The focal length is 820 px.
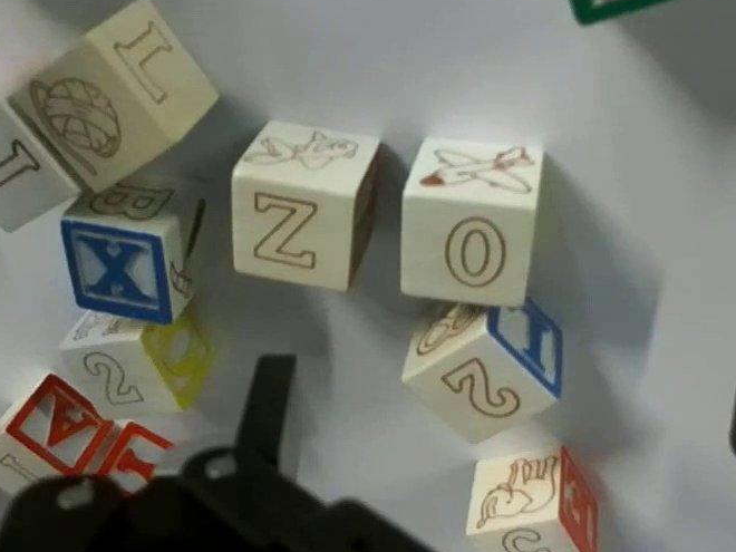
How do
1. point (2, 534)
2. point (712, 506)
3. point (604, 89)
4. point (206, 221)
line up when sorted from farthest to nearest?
point (712, 506)
point (206, 221)
point (604, 89)
point (2, 534)

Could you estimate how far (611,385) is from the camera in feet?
0.819

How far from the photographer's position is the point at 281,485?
11.0 cm

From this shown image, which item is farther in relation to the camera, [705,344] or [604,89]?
[705,344]

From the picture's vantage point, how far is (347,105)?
0.216 metres

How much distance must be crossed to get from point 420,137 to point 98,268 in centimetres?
9.5

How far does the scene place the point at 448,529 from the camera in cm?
30.5

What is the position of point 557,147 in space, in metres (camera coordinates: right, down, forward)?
(0.048, -0.033, 0.210)

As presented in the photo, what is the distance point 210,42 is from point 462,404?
0.118 metres

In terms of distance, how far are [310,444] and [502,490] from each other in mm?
72

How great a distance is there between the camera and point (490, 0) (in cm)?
19.3

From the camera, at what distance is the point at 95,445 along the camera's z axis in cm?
30.0

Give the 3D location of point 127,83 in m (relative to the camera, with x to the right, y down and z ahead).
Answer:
(-0.056, -0.045, 0.192)

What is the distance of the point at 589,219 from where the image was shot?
0.219 metres

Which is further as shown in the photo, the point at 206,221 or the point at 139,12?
the point at 206,221

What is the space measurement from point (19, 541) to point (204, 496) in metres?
0.023

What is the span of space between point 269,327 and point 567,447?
0.346ft

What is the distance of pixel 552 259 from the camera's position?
22.9 centimetres

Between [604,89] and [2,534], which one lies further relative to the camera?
[604,89]

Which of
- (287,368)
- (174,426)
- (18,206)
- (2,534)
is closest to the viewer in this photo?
(2,534)

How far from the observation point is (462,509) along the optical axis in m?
0.297

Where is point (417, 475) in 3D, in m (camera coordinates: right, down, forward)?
(0.018, 0.072, 0.293)

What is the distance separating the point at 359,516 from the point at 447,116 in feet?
0.448
